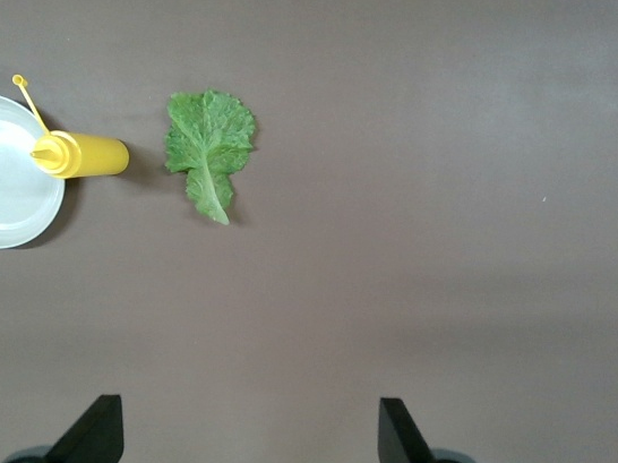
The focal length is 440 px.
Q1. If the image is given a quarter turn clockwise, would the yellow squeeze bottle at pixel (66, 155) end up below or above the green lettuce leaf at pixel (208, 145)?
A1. Above.

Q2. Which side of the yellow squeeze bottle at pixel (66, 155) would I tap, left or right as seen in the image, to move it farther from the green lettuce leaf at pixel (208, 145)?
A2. Right.

